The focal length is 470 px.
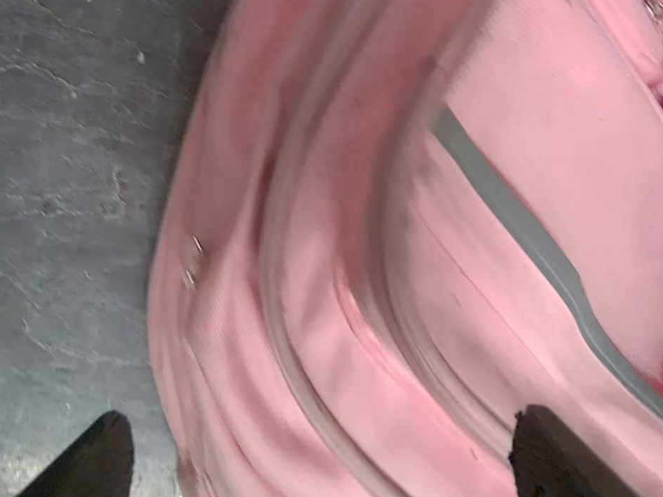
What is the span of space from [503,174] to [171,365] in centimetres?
15.1

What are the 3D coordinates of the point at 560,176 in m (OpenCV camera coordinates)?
(0.077, -0.023, 0.159)

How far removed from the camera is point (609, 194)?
0.176 meters

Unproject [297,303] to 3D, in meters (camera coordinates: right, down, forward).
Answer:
(-0.010, 0.014, 0.145)

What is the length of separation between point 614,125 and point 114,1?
0.687 ft

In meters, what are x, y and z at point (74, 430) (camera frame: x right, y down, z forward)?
(-0.113, 0.073, 0.220)

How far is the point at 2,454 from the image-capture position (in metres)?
0.209

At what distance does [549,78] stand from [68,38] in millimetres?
190

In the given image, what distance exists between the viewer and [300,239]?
141mm

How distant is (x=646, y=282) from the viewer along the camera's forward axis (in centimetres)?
19.2

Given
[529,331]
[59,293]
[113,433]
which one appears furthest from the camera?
[59,293]

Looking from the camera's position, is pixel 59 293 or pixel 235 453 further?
pixel 59 293

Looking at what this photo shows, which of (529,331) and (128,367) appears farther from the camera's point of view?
(128,367)

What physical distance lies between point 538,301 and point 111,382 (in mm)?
183

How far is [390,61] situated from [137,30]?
5.07 inches

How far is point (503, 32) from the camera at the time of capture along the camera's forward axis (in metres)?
0.138

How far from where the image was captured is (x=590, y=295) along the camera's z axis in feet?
0.564

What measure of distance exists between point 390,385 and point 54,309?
14.8cm

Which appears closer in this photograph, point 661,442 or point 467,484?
point 467,484

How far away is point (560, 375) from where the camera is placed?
0.535ft

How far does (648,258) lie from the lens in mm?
192

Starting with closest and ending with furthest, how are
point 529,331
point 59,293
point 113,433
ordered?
point 113,433 → point 529,331 → point 59,293

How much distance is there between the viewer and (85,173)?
202mm
